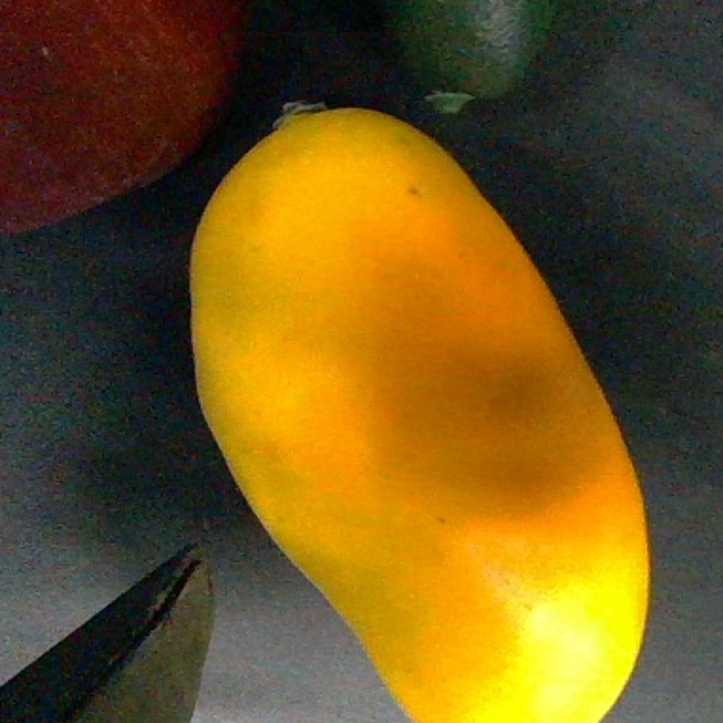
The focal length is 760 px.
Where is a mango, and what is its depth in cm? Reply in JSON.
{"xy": [417, 432], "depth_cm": 10.2}
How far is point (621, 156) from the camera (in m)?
0.163
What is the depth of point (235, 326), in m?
0.106
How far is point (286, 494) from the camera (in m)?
0.106
